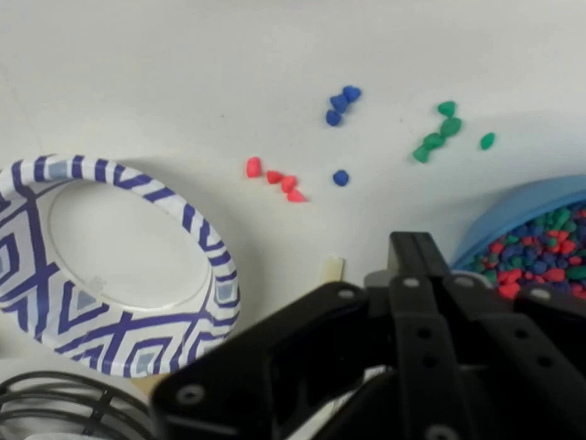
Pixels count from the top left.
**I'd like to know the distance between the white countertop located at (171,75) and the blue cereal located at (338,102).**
84 millimeters.

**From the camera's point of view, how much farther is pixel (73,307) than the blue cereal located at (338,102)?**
83 millimeters.

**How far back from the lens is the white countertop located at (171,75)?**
234 millimeters.

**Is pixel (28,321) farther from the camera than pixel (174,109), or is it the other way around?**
Pixel (28,321).

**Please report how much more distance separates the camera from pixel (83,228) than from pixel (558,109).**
77 millimeters.

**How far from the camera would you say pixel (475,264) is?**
211 millimeters.

